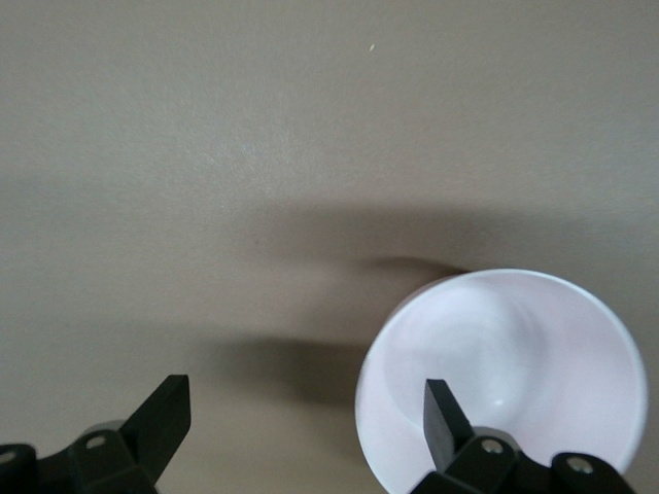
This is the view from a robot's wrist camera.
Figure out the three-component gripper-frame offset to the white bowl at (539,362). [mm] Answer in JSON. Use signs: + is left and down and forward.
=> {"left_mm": -118, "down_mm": 0, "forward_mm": 43}
